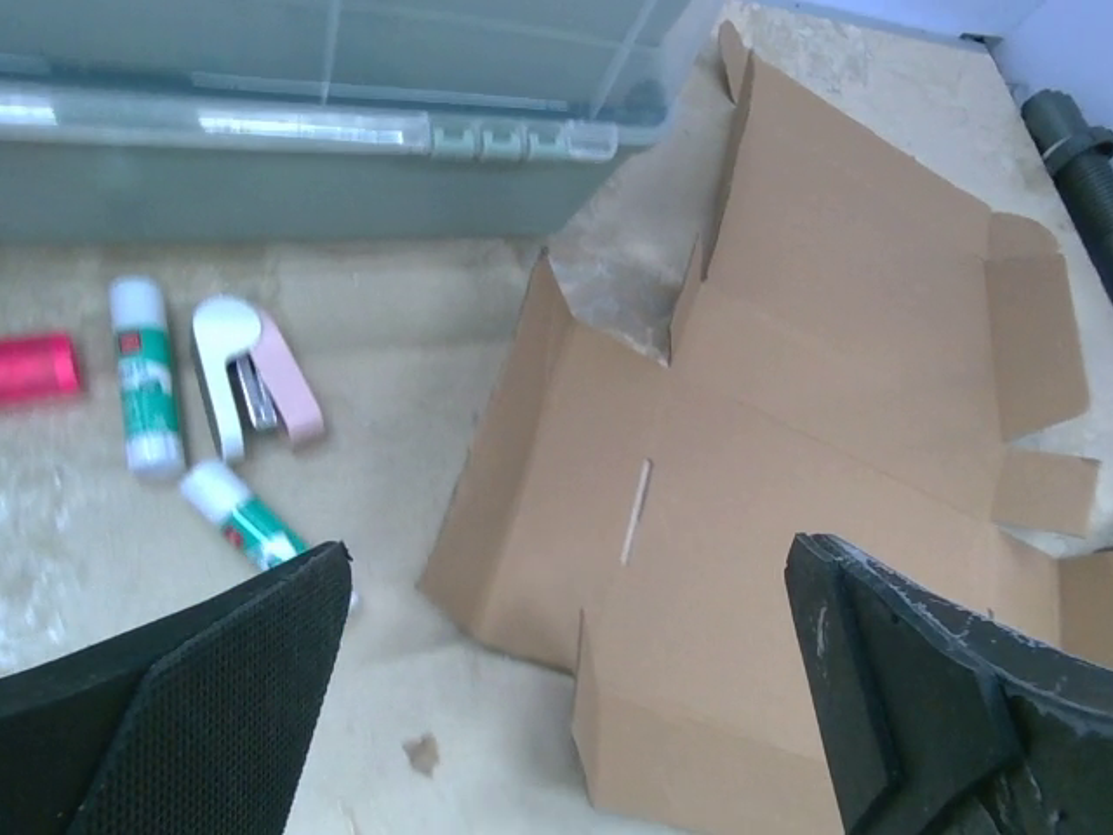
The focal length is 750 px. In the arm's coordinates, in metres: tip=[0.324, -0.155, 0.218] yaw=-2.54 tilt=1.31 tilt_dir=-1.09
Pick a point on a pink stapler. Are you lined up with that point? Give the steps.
Pink stapler: pixel (253, 378)
Spot straight below the gripper: (395, 666)
Offset right in the image ≈ -0.078 m
Offset up in the image ≈ 0.108 m
Image right, in the arm's axes = (cos(yaw), sin(yaw)) = (cos(-2.54), sin(-2.54)) = (-0.824, -0.566)
Image up, in the arm's axes = (-sin(yaw), cos(yaw)) = (0.566, -0.824)
Move = offset right * image right + offset up * image up = -0.078 * (-0.824, -0.566) + 0.108 * (0.566, -0.824) = (0.125, -0.045) m
Target = tip + move = (0.324, -0.155) + (0.125, -0.045) = (0.449, -0.200) m
Distance to move = sqrt(0.125^2 + (-0.045)^2) = 0.133 m
Lined up (within 0.02 m)? 0.133 >= 0.02, so no
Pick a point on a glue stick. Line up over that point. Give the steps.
Glue stick: pixel (139, 320)
Spot straight below the gripper: (395, 666)
Offset right in the image ≈ -0.124 m
Offset up in the image ≈ 0.124 m
Image right, in the arm's axes = (cos(yaw), sin(yaw)) = (cos(-2.54), sin(-2.54)) = (-0.824, -0.566)
Image up, in the arm's axes = (-sin(yaw), cos(yaw)) = (0.566, -0.824)
Move = offset right * image right + offset up * image up = -0.124 * (-0.824, -0.566) + 0.124 * (0.566, -0.824) = (0.172, -0.032) m
Target = tip + move = (0.324, -0.155) + (0.172, -0.032) = (0.496, -0.187) m
Distance to move = sqrt(0.172^2 + (-0.032)^2) = 0.175 m
Lined up before the move (within 0.02 m)? 0.175 >= 0.02, so no
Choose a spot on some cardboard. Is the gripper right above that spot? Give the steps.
Cardboard: pixel (877, 340)
Spot straight below the gripper: (395, 666)
Offset right in the image ≈ 0.301 m
Offset up in the image ≈ 0.236 m
Image right, in the arm's axes = (cos(yaw), sin(yaw)) = (cos(-2.54), sin(-2.54)) = (-0.824, -0.566)
Image up, in the arm's axes = (-sin(yaw), cos(yaw)) = (0.566, -0.824)
Move = offset right * image right + offset up * image up = 0.301 * (-0.824, -0.566) + 0.236 * (0.566, -0.824) = (-0.114, -0.365) m
Target = tip + move = (0.324, -0.155) + (-0.114, -0.365) = (0.210, -0.520) m
Distance to move = sqrt((-0.114)^2 + (-0.365)^2) = 0.382 m
Lined up (within 0.02 m)? 0.382 >= 0.02, so no
